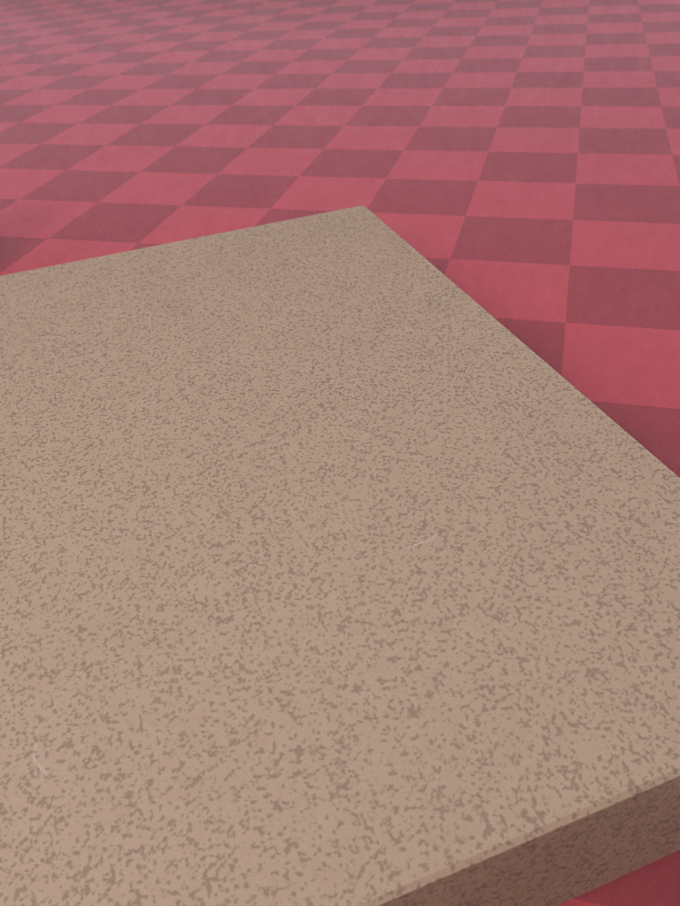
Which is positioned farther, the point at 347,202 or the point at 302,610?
the point at 347,202

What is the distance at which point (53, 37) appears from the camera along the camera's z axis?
2.917ft

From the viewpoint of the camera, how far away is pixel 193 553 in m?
0.158

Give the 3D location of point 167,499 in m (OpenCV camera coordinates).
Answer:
(-0.039, 0.011, 0.172)

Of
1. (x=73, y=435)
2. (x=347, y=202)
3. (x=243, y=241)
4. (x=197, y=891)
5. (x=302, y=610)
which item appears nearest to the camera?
(x=197, y=891)

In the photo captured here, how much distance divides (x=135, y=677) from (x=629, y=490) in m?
0.108

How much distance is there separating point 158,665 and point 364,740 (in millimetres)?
40

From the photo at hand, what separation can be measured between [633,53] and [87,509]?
2.158 feet

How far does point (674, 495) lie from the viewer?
162mm

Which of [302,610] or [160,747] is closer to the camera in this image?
[160,747]

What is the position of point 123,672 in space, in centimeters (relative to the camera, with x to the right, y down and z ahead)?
(-3.9, 3.9, 13.5)

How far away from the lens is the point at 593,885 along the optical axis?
0.130 metres

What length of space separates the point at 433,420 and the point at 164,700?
94 millimetres

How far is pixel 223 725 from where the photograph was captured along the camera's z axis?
0.126m

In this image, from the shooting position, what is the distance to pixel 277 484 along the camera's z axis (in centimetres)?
17.3

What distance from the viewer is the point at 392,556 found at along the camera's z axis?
0.153 m

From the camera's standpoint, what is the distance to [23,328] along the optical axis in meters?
0.242

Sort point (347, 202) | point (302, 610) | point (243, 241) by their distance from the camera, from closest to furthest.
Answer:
point (302, 610) → point (243, 241) → point (347, 202)

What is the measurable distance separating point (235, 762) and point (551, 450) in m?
0.100

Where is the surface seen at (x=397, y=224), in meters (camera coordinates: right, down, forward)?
(0.028, -0.113, 0.375)

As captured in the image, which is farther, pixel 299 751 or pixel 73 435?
pixel 73 435

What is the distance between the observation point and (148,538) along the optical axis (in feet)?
0.531

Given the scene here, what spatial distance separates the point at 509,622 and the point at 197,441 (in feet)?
0.294
